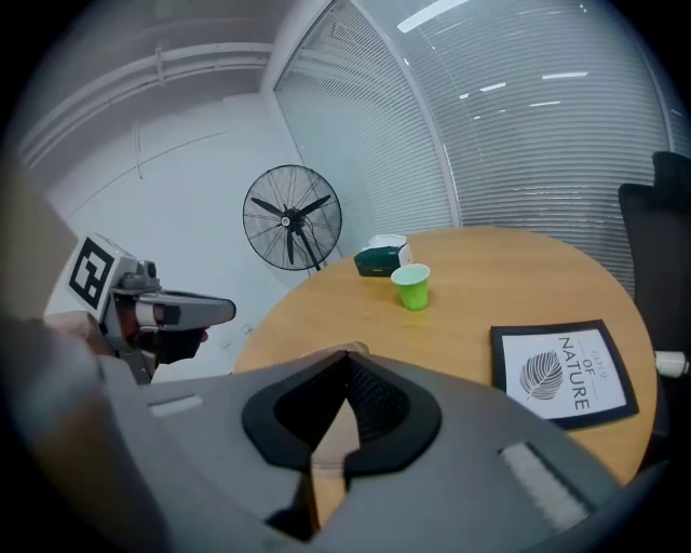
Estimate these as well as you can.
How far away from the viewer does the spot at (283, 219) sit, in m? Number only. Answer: 1.052
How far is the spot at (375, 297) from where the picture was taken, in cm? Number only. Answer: 40.9
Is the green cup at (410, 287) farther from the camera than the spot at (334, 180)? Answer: No
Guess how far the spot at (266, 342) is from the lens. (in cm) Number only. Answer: 38.5
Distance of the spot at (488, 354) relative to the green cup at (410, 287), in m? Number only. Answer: 0.163
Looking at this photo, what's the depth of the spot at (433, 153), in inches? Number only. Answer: 23.8
